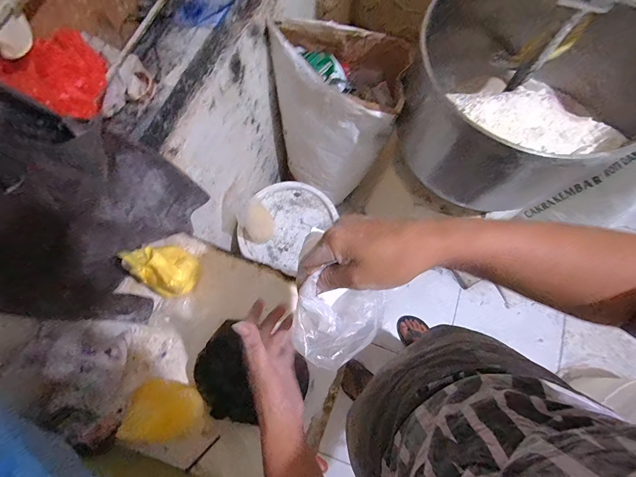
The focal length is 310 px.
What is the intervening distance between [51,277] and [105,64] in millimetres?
349

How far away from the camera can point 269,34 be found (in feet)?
2.446

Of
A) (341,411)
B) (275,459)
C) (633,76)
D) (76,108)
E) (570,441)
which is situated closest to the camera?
(570,441)

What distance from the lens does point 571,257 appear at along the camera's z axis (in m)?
0.245

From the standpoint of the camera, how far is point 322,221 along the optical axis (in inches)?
37.41

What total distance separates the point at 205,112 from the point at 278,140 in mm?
451

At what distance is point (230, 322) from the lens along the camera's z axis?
49.6 centimetres

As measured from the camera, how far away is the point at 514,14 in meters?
0.748

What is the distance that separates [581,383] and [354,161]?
1274mm

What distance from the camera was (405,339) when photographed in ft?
3.825

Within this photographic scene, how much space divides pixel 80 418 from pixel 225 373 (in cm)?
21.0

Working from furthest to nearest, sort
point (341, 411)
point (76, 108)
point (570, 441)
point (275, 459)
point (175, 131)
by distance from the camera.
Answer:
point (341, 411)
point (175, 131)
point (76, 108)
point (275, 459)
point (570, 441)

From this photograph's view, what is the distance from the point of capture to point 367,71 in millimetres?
824

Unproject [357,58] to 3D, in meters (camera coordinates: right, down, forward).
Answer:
(0.099, -0.461, 0.791)

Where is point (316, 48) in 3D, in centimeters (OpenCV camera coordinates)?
(-0.3, -48.4, 78.7)

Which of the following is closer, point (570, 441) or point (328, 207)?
point (570, 441)

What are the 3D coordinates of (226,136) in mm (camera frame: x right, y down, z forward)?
(-218, -243, 733)

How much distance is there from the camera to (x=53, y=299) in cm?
38.2

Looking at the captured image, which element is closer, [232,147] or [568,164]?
[568,164]

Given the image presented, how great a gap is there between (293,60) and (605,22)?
2.121ft

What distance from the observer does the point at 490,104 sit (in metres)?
0.604

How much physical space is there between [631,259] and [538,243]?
0.062 metres

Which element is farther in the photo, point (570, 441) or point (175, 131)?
point (175, 131)
